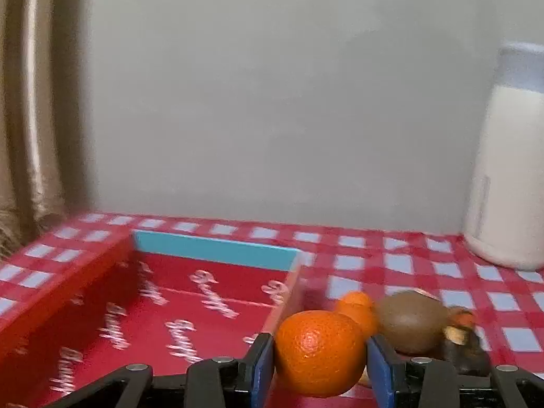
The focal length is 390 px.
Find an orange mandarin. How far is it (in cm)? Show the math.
Location: (320, 354)
Opposite edges: (320, 310), (320, 397)
Size in pixels = 397 - 310 = 87 px
Actual size: about 3.2 cm
Distance = focal length * actual size / size in pixels = 390 * 3.2 / 87 = 14.3 cm
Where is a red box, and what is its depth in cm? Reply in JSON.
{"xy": [86, 321], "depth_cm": 27.3}
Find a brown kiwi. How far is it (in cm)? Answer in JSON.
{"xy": [413, 321], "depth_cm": 27.7}
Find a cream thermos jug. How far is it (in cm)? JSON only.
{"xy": [529, 159], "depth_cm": 37.8}
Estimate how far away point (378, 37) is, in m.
0.47
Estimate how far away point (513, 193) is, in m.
0.40
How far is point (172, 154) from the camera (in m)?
0.56
